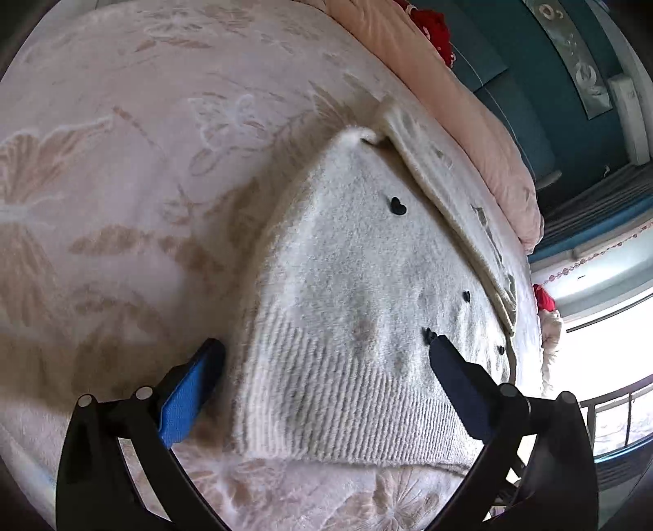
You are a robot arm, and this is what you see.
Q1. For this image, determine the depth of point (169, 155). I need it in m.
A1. Roughly 0.108 m.

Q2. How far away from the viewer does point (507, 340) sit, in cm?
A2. Somewhere near 38.0 cm.

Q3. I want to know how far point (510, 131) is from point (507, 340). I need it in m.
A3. They're about 1.692 m apart.

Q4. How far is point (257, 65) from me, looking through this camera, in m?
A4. The camera is 0.185 m from point (257, 65).

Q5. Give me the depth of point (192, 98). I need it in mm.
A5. It's about 127 mm away.

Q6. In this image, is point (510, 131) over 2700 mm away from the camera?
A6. no

